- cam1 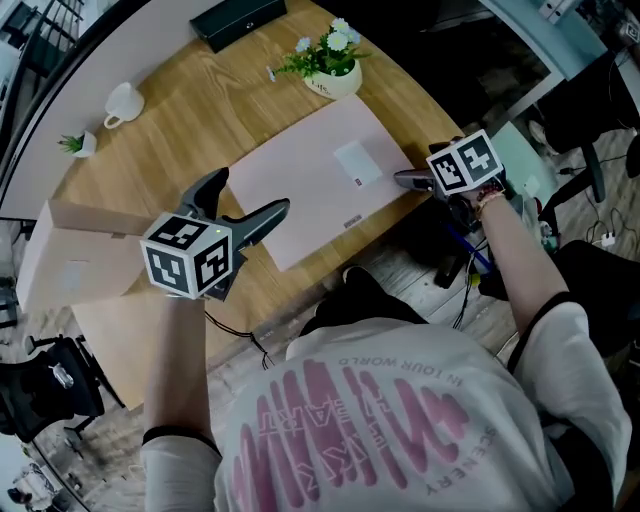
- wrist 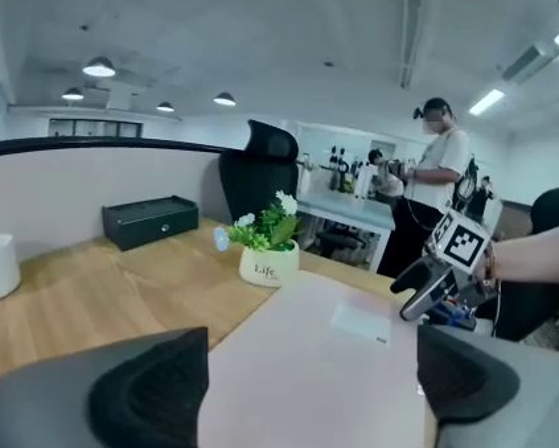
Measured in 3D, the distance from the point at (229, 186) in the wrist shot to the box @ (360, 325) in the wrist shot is 0.642 metres.
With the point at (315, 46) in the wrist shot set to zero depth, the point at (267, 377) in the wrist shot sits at -2.899 metres.
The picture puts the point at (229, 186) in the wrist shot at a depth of 0.752 metres.
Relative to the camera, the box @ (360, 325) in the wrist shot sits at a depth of 0.296 metres.
